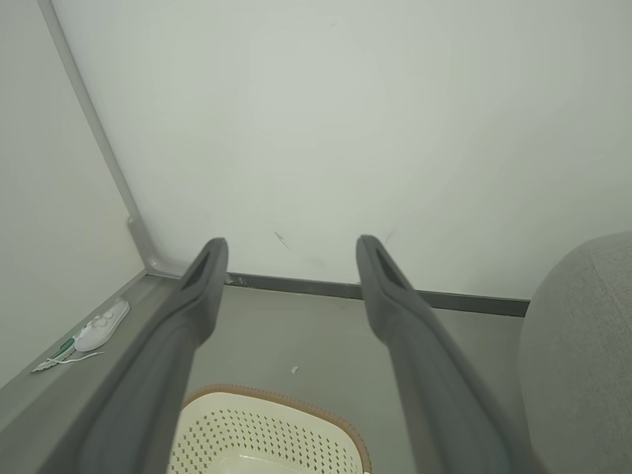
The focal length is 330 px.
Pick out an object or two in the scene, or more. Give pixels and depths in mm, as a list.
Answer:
- basket (338,435): 424 mm

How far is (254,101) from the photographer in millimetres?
628

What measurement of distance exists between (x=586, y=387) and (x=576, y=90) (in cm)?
40.0

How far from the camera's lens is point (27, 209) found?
621 mm

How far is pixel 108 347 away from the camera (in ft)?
2.56

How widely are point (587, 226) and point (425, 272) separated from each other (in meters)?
0.28

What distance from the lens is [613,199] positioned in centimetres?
55.2

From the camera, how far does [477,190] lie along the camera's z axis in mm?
604

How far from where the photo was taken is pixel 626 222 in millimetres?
564

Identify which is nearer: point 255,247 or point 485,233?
point 485,233

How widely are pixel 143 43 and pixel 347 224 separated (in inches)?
22.41

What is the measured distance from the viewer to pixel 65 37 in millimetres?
664

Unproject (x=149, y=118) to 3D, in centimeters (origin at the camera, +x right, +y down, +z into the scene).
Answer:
(-38.7, -27.6, 71.9)

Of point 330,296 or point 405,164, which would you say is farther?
point 330,296

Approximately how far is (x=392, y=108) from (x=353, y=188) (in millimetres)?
164

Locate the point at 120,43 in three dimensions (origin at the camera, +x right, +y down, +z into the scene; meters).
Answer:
(-0.411, -0.412, 0.639)

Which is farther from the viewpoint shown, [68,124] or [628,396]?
[68,124]

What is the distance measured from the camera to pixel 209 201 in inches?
31.27
